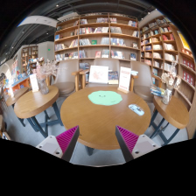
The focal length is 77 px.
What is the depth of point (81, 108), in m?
0.443
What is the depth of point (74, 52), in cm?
190.3
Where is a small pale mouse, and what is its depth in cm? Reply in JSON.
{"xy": [136, 109], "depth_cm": 41.3}
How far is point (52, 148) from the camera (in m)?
0.064
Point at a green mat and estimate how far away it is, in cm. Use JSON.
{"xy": [105, 98], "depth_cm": 55.5}
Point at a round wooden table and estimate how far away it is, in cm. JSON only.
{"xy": [83, 114], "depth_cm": 40.5}
